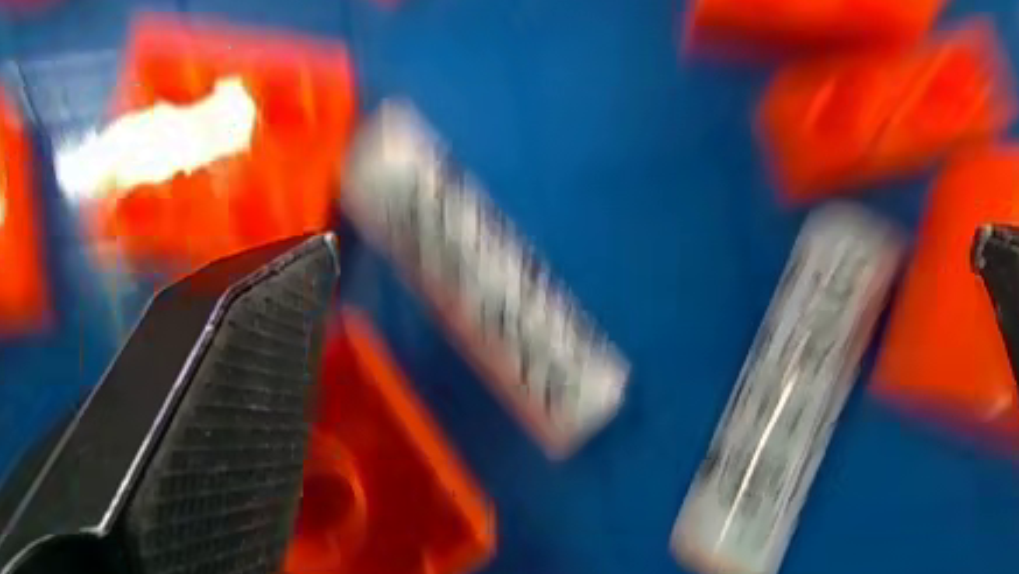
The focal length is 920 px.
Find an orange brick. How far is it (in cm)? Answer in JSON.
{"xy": [845, 122], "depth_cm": 13.0}
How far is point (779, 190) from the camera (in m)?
0.135
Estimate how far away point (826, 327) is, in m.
0.127
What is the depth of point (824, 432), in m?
0.126
